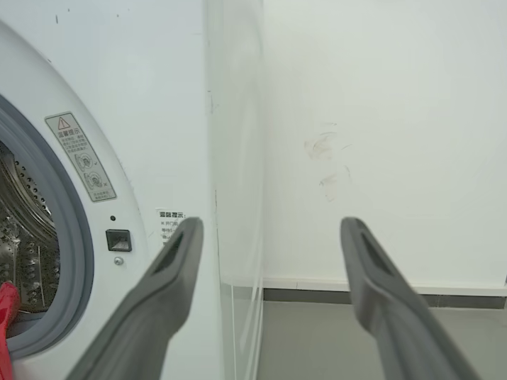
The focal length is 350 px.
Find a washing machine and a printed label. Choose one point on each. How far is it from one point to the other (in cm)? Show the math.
Washing machine: at (40, 81), depth ≈ 28.5 cm
Printed label: at (62, 122), depth ≈ 29.9 cm
Offset across the image ≈ 3.3 cm
Depth offset = 29.9 − 28.5 = 1.4 cm
Total distance = √(offset across the image² + depth offset²) = √(3.3² + 1.4²) = 3.6 cm
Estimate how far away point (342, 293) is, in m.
1.020
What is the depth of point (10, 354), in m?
0.401
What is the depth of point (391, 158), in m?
0.885
